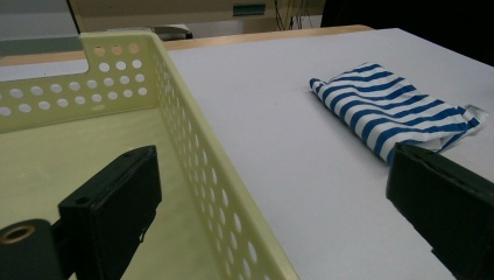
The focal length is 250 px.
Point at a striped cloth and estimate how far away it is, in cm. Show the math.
Pixel: (392, 113)
Endpoints: (313, 78), (447, 146)
Apparent size = √((447 − 313)² + (146 − 78)²) = 150 px
True size ≈ 16.8 cm
Depth = focal length × true size ÷ apparent size = 250 × 16.8 ÷ 150 = 28.0 cm
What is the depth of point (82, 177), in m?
0.21
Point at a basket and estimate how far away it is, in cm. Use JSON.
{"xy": [77, 118], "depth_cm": 25.8}
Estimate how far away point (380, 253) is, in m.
0.18
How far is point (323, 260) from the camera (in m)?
0.17
